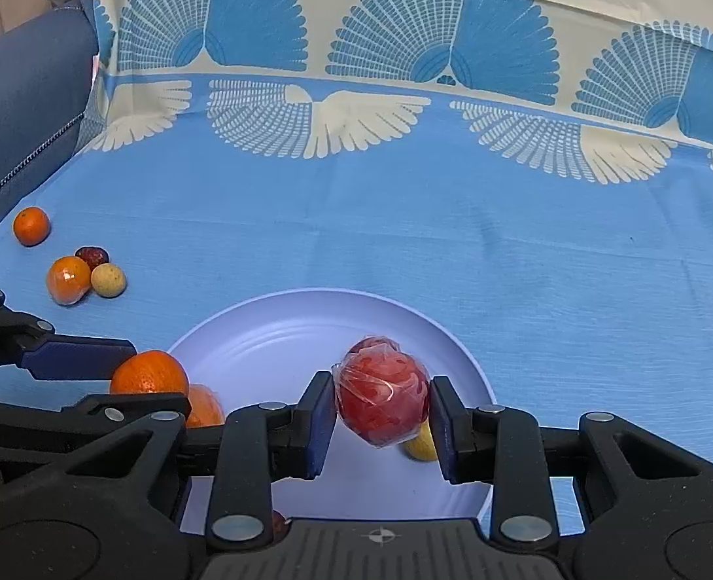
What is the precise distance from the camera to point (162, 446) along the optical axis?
0.081 m

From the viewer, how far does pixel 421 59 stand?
53.5 cm

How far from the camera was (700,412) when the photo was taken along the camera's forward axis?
0.839ft

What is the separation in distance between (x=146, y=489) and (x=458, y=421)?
6.9 centimetres

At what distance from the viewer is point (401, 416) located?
0.442ft

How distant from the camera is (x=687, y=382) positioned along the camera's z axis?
274 millimetres

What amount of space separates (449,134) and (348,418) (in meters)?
0.431

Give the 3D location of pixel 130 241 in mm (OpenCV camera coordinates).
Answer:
(-202, -41, 402)

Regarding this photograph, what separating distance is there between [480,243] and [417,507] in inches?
8.78

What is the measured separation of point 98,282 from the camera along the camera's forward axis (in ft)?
1.123

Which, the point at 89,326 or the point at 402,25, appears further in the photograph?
the point at 402,25

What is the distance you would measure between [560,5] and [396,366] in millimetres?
533

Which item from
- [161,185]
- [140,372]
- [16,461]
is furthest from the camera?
[161,185]

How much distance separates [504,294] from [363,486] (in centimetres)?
17.5

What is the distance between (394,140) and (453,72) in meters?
0.132

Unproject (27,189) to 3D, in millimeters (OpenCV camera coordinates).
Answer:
(-384, -111, 465)

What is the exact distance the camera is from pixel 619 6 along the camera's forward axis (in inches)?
17.70

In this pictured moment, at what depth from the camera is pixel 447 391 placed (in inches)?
4.98

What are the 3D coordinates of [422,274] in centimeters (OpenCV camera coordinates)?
(4.9, -1.1, 36.2)

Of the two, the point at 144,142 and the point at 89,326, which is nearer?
the point at 89,326

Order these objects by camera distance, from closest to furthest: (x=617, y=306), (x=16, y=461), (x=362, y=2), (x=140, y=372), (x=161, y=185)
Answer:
(x=16, y=461), (x=140, y=372), (x=617, y=306), (x=161, y=185), (x=362, y=2)

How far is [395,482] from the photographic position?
0.246 metres

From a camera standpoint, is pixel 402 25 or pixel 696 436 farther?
pixel 402 25
